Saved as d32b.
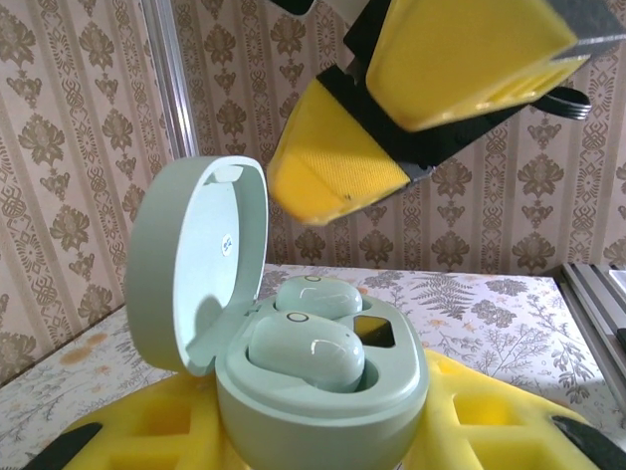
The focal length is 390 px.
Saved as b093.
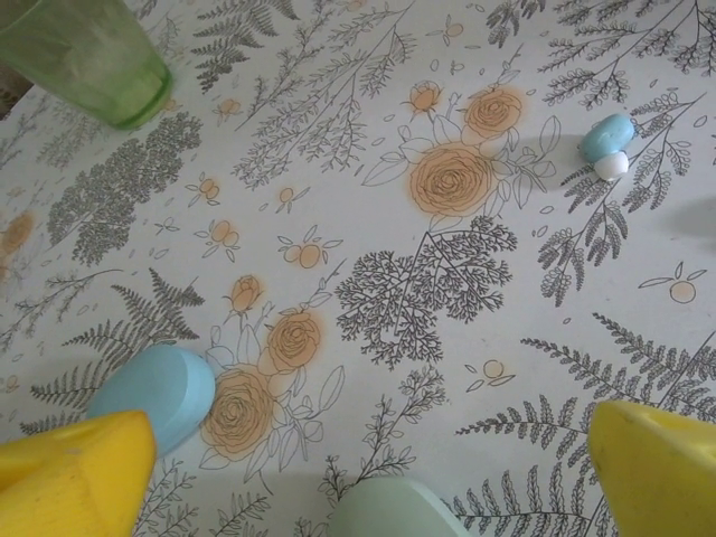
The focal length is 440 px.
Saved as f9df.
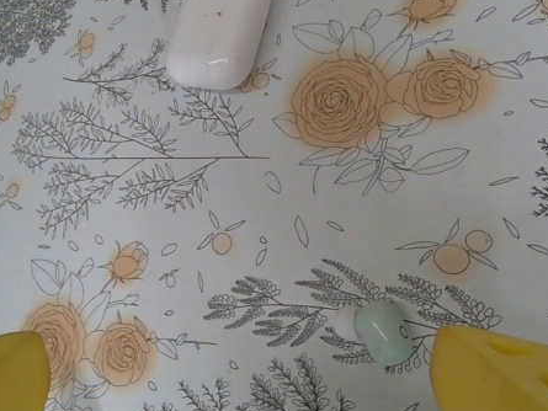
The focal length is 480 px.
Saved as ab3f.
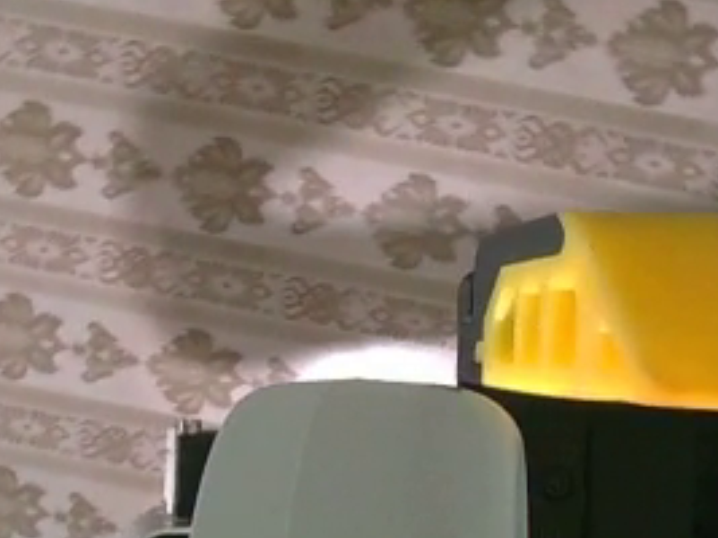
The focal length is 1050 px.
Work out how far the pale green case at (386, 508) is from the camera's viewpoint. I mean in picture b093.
14.3 cm
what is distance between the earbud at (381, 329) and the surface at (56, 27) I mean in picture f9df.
24.8 cm
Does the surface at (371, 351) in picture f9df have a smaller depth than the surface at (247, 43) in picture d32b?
yes
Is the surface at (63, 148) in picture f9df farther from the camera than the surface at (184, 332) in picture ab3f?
no
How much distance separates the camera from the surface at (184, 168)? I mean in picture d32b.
6.7 cm
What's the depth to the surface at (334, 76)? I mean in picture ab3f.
70.7 cm
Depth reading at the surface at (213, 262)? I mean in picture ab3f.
74.8 cm
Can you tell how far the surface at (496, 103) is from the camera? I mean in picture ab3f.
70.5 cm
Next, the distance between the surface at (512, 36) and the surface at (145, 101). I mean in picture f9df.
16.6 cm
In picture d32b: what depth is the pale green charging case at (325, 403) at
5.6 cm
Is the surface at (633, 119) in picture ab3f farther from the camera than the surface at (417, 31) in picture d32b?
yes
